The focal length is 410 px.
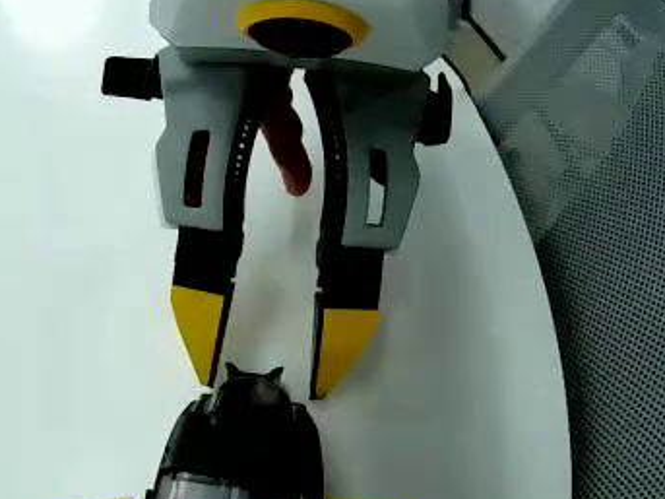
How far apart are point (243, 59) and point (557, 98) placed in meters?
0.283

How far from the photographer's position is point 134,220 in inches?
8.80

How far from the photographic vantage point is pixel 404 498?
0.160 m

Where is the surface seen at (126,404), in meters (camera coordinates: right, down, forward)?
(-0.093, 0.071, 0.162)

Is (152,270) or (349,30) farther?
(152,270)

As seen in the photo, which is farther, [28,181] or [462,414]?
[28,181]

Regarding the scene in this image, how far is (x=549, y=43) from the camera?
0.277 m

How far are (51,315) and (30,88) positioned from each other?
0.905 feet

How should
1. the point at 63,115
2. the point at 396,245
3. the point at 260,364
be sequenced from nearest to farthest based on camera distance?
the point at 396,245, the point at 260,364, the point at 63,115

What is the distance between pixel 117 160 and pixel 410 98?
21.0 centimetres

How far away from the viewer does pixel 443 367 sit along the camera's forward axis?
20.1 cm

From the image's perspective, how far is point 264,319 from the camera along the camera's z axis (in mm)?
200

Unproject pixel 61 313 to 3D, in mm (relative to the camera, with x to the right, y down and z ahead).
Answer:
(-142, 31, 182)

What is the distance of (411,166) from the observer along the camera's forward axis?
0.139 meters

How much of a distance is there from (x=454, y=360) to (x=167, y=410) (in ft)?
0.476

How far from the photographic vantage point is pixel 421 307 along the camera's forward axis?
0.717ft

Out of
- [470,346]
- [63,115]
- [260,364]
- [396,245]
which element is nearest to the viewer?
[396,245]

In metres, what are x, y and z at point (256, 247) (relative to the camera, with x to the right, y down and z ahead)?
(-0.041, -0.001, 0.224)

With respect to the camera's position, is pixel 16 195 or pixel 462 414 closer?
pixel 462 414

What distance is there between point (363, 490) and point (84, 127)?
312 millimetres

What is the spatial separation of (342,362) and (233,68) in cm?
11.8

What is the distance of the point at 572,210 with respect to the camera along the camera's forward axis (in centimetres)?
27.5

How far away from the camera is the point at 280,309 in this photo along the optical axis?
204 mm
